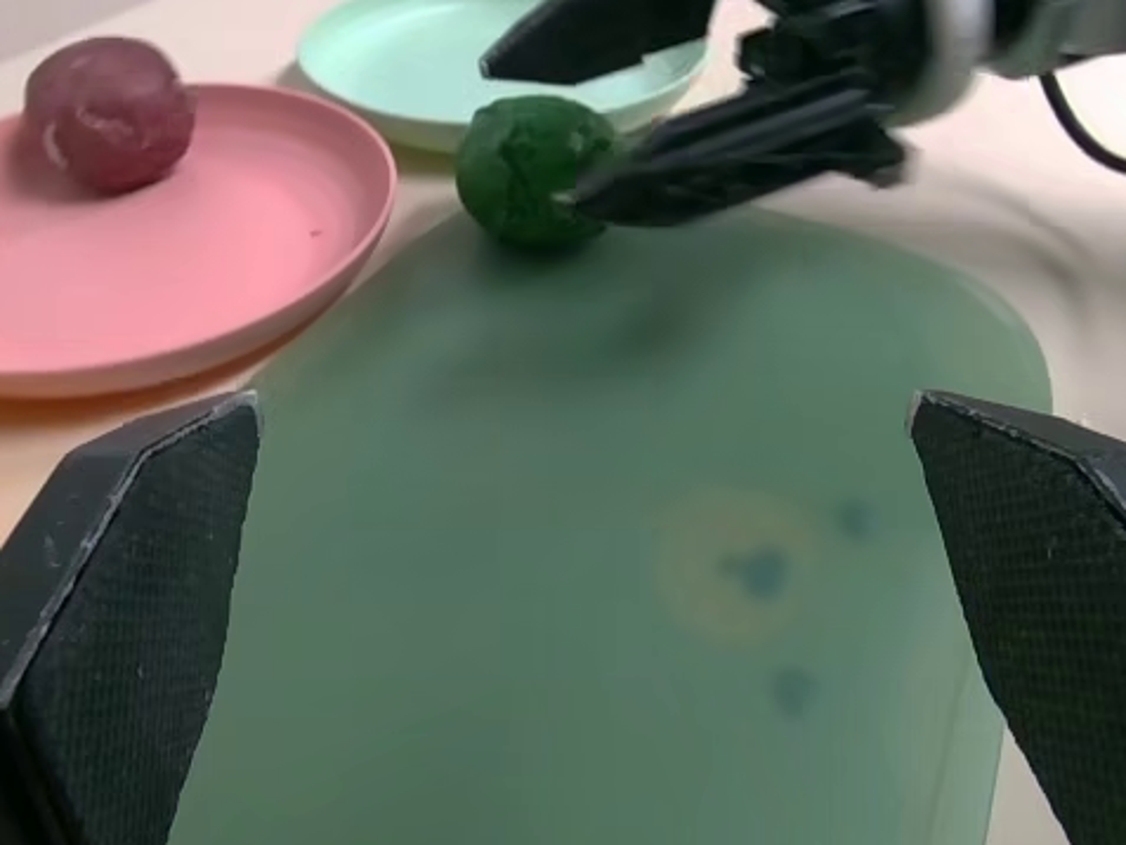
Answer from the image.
Which way must the maroon fruit at (109, 109) move to be centred horizontally in the photo, right or left? Answer in JSON.
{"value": "right"}
Measured against the maroon fruit at (109, 109), does the green fruit at (529, 145) sit left or right in the frame? Answer in JSON.
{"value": "right"}
I'm curious, is the maroon fruit at (109, 109) narrower than 3.3 cm? Answer in JSON.
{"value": false}
